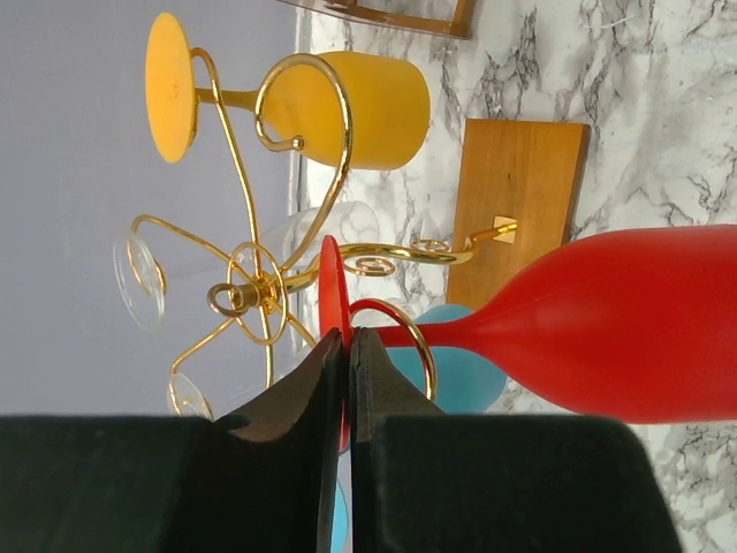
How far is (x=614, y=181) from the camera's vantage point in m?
0.402

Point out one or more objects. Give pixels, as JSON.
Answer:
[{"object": "wine glass rack", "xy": [259, 294]}, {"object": "yellow glass", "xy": [388, 113]}, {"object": "red wine glass", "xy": [622, 324]}]

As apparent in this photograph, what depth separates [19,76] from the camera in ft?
1.479

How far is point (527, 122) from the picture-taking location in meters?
0.425

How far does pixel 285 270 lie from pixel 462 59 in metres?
0.364

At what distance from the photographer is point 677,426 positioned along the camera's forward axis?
1.336 ft

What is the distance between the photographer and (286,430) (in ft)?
0.219

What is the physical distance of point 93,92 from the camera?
0.500m

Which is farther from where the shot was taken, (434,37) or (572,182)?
(434,37)

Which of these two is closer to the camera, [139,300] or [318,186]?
[139,300]

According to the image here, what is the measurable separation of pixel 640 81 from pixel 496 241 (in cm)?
18.5

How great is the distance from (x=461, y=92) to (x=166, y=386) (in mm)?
572

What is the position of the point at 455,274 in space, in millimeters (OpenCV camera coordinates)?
(95, -9, 518)

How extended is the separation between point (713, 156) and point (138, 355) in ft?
2.243

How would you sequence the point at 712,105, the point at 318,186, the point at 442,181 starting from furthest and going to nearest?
the point at 318,186 > the point at 442,181 > the point at 712,105

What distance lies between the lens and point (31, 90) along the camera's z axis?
46.1 cm

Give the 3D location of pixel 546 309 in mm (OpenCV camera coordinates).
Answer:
(61, 9, 157)

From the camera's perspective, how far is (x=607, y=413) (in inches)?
6.27
